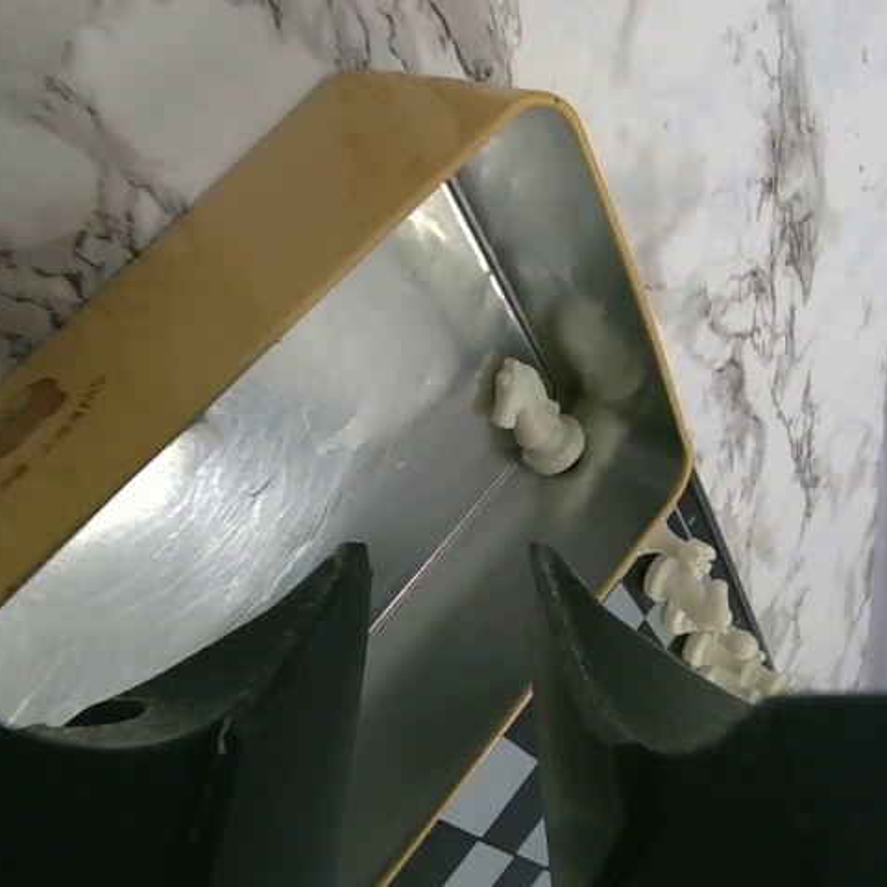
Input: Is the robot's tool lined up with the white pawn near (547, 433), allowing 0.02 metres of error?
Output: No.
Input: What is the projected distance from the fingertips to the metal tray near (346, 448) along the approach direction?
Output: Around 0.040 metres to go.
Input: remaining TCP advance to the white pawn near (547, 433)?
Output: Roughly 0.060 metres ahead of the tips.
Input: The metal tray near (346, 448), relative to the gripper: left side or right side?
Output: Left, no doubt.
